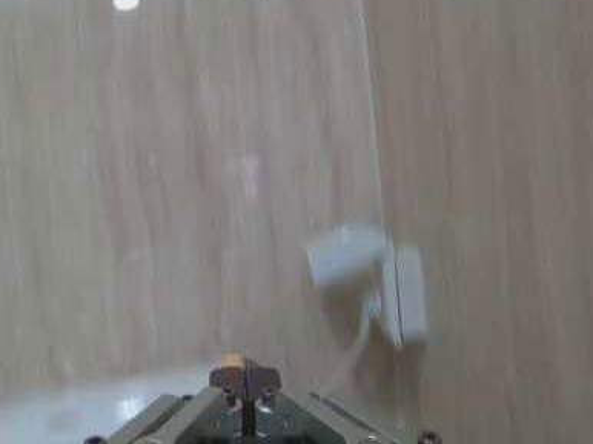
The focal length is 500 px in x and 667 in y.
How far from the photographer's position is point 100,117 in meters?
0.712

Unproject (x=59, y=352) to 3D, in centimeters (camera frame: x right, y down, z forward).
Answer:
(-34.7, 14.4, 68.9)

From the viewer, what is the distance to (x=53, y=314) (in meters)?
0.691

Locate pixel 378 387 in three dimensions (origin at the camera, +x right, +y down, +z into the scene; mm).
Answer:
(118, 180, 741)

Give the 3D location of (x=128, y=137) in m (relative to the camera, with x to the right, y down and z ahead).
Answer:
(-0.249, -0.095, 0.716)

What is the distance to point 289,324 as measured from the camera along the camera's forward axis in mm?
740

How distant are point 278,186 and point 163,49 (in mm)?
231

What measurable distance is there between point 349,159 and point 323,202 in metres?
0.061

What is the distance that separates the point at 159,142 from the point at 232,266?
177 mm

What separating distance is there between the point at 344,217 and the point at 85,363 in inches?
16.37

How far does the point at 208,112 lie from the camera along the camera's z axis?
73.4 cm

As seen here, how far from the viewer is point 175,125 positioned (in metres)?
0.727

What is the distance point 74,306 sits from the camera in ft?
2.286

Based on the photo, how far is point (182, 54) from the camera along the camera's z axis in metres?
0.731

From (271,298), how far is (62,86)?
39.2 cm

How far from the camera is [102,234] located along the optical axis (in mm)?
708

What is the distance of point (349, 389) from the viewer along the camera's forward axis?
0.742 m

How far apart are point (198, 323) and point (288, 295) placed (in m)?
0.135
